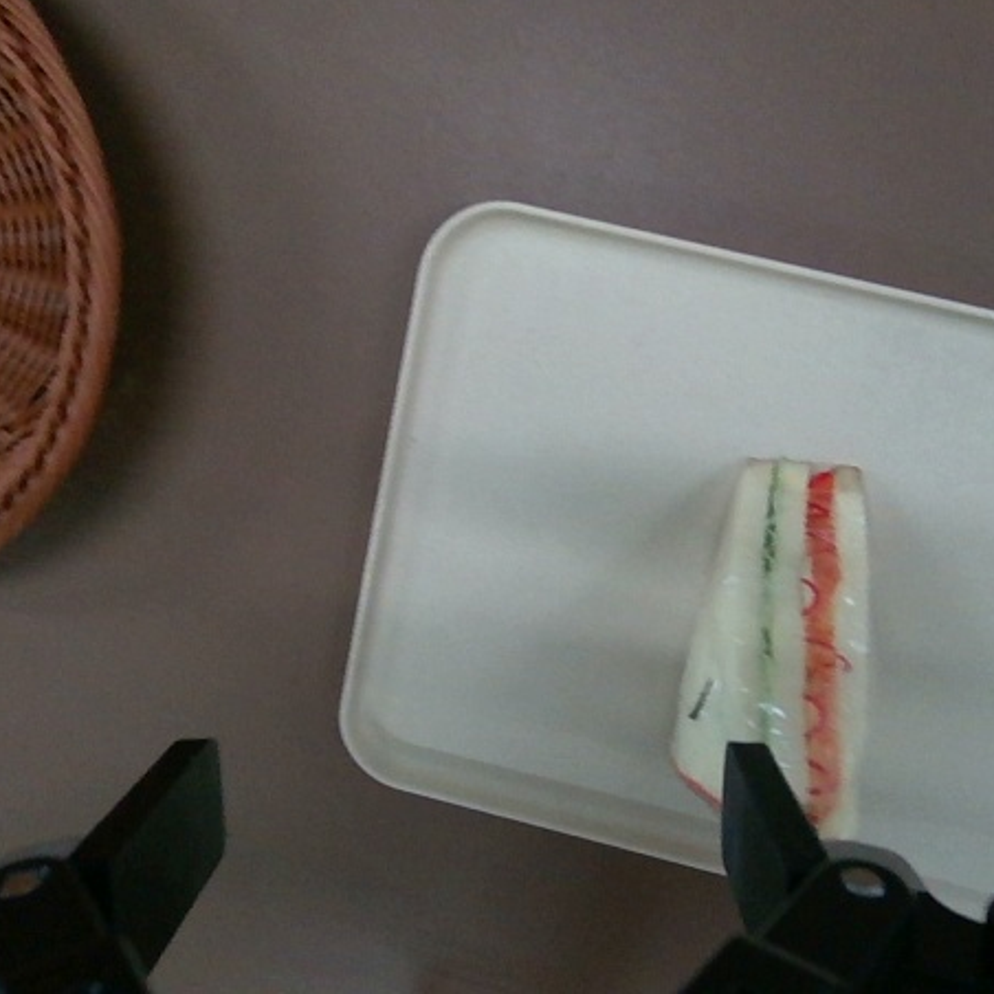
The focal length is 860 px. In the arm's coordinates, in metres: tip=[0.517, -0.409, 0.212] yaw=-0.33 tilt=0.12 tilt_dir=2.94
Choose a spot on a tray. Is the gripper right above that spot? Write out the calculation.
Tray: at (559, 491)
Going straight down, the gripper lands at: (569, 510)
Error right in the image ≈ -0.004 m
Error up in the image ≈ 0.009 m
Image right, in the arm's axes = (cos(yaw), sin(yaw)) = (cos(-0.33), sin(-0.33)) = (0.946, -0.324)
Image up, in the arm's axes = (-sin(yaw), cos(yaw)) = (0.324, 0.946)
Move = error right * image right + error up * image up = -0.004 * (0.946, -0.324) + 0.009 * (0.324, 0.946) = (-0.001, 0.010) m
Goal = tip + move = (0.517, -0.409) + (-0.001, 0.010) = (0.516, -0.399) m
Length of the move = sqrt((-0.001)^2 + 0.010^2) = 0.010 m
Lined up (within 0.02 m)? 0.010 < 0.02, so yes
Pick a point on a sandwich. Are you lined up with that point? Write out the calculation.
Sandwich: at (783, 623)
Going straight down, the gripper lands at: (569, 510)
Error right in the image ≈ 0.083 m
Error up in the image ≈ -0.030 m
Image right, in the arm's axes = (cos(yaw), sin(yaw)) = (cos(-0.33), sin(-0.33)) = (0.946, -0.324)
Image up, in the arm's axes = (-sin(yaw), cos(yaw)) = (0.324, 0.946)
Move = error right * image right + error up * image up = 0.083 * (0.946, -0.324) + (-0.030) * (0.324, 0.946) = (0.069, -0.055) m
Goal = tip + move = (0.517, -0.409) + (0.069, -0.055) = (0.586, -0.464) m
Length of the move = sqrt(0.069^2 + (-0.055)^2) = 0.088 m
Lined up (within 0.02 m)? 0.088 >= 0.02, so no
